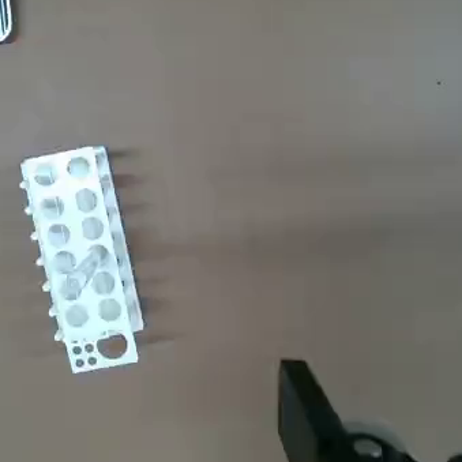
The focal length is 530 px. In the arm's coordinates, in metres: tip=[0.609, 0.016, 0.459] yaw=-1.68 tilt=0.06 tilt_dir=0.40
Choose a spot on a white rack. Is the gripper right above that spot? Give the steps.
White rack: pixel (81, 259)
Going straight down, the gripper lands at: (166, 209)
Error right in the image ≈ -0.083 m
Error up in the image ≈ -0.041 m
Image right, in the arm's axes = (cos(yaw), sin(yaw)) = (cos(-1.68), sin(-1.68)) = (-0.109, -0.994)
Image up, in the arm's axes = (-sin(yaw), cos(yaw)) = (0.994, -0.109)
Move = error right × image right + error up × image up = -0.083 × (-0.109, -0.994) + (-0.041) × (0.994, -0.109) = (-0.032, 0.087) m
Target = tip + move = (0.609, 0.016) + (-0.032, 0.087) = (0.577, 0.103) m
Length of the move = √((-0.032)² + 0.087²) = 0.093 m
Lined up (within 0.02 m)? 0.093 ≥ 0.02, so no
